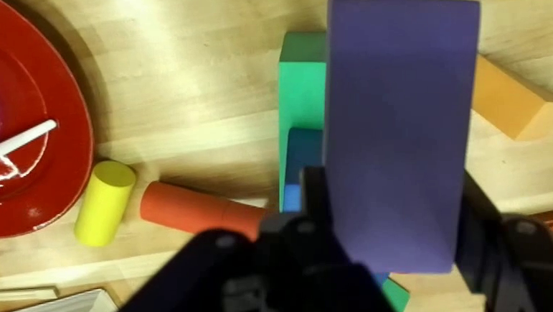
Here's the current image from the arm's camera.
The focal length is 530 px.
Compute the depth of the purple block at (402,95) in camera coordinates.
13.5 centimeters

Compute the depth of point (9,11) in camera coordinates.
40.7 centimeters

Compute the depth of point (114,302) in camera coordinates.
58.5 centimeters

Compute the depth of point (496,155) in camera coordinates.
46.1 centimeters

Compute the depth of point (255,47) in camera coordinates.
43.1 centimeters

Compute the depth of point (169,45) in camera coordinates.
43.6 centimeters

